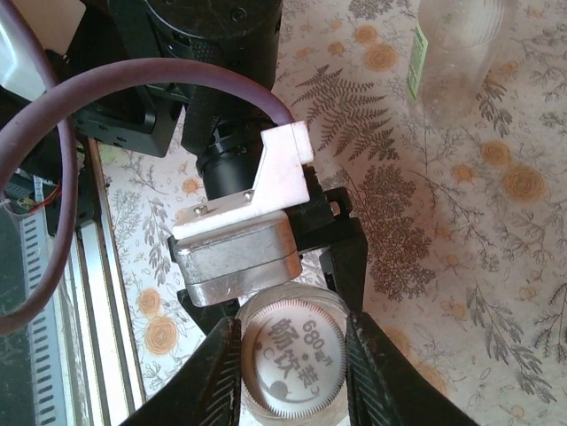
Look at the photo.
> How much distance separates the camera from the spot at pixel (527, 154) in m?
0.345
> I'd like the distance from the camera to the white ribbed cap at (292, 367). Measure in m.
0.088
> How far into the scene is the spot at pixel (233, 402), counting from the camera in m?
0.080
> Guess how far the spot at pixel (355, 242) is from the lens. Measure in m.
0.184
> How much greater is the camera distance to the spot at pixel (539, 404) than to the spot at pixel (238, 264) in m?
0.166
> Between the spot at pixel (250, 258) and the spot at pixel (485, 129), which is at greater depth?
spot at pixel (485, 129)
